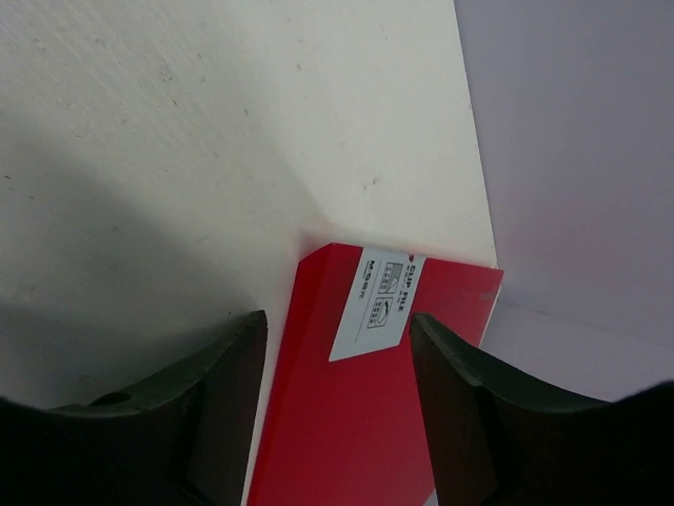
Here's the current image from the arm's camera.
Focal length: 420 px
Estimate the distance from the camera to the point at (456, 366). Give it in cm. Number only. 9.2
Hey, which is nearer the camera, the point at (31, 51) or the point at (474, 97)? point at (31, 51)
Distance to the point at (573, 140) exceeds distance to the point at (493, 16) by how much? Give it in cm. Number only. 4.9
